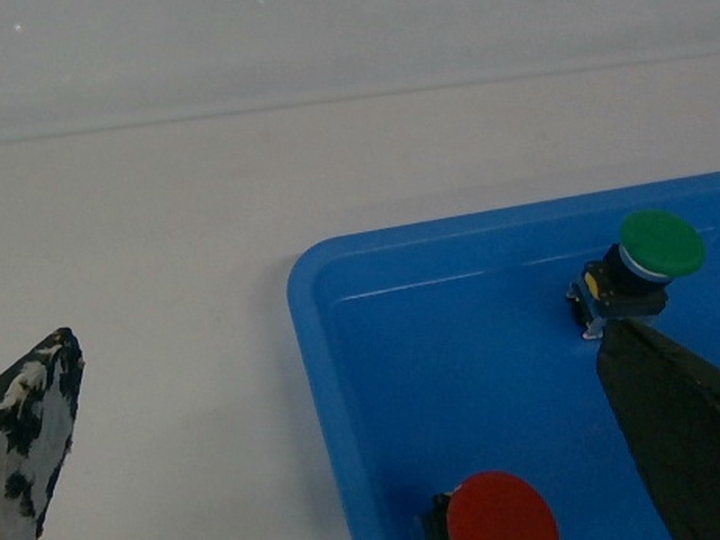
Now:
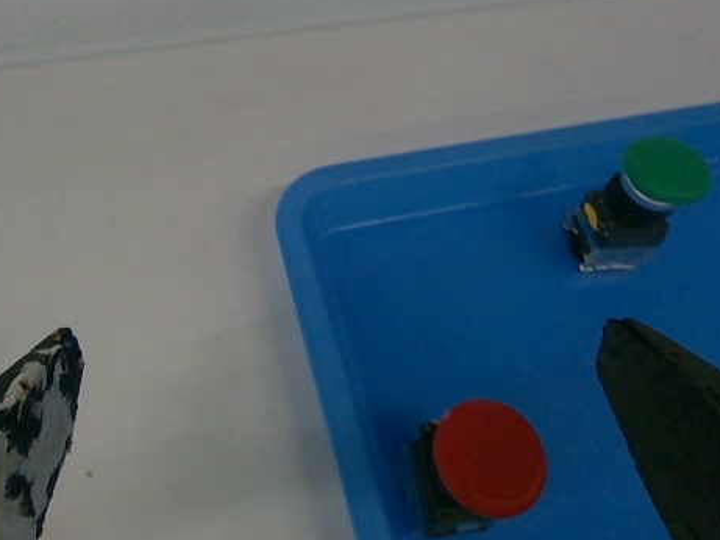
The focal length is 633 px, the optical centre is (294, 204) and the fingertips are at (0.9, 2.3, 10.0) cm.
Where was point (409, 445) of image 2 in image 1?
[423, 517]
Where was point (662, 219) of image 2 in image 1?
[661, 289]
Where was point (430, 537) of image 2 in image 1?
out of view
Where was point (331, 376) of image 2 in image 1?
[345, 446]
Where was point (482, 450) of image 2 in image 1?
[496, 522]
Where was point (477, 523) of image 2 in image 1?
out of view
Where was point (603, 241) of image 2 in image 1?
[605, 310]
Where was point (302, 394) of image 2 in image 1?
[313, 463]
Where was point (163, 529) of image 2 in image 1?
out of view
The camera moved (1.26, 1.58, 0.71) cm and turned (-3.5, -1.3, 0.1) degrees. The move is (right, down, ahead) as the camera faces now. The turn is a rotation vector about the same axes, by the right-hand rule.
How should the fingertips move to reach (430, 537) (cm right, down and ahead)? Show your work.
In image 1: out of view, so can't triangulate
Depth ~ 24.7 cm
Right of the camera = (x - centre x) * depth / focal length = (430 - 294) * 24.7 / 633 = 5.3 cm
Down from the camera = (y - centre y) * depth / focal length = (537 - 204) * 24.7 / 633 = 13.0 cm
From the fingertips = (right, down, depth) - fingertips = (5.3, 13.0, 24.7) - (0.9, 2.3, 10.0) = (4.4, 10.7, 14.7) cm
Between the fingers? no
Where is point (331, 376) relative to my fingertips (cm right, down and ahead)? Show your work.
In image 1: (345, 446)
Lens distortion: small
Corrected for the turn = (345, 446) rotated by (3.5, 1.3, -0.1) degrees = (359, 403)
Parallax in x = 359 - 331 = 28 px
Pixels from centre = 359 - 294 = 65 px
Depth = (focal length * move right - pixels from centre * move ahead) / parallax = (633 * 1.26 - 65 * 0.71) / 28 = (797.58 - 46.15) / 28 = 751.43 / 28 = 26.8 cm
Right of the camera = (x - centre x) * depth / focal length = (331 - 294) * 26.8 / 633 = 1.6 cm
Down from the camera = (y - centre y) * depth / focal length = (376 - 204) * 26.8 / 633 = 7.3 cm
From the fingertips = (right, down, depth) - fingertips = (1.6, 7.3, 26.8) - (0.9, 2.3, 10.0) = (0.7, 5.0, 16.8) cm
Between the fingers? no
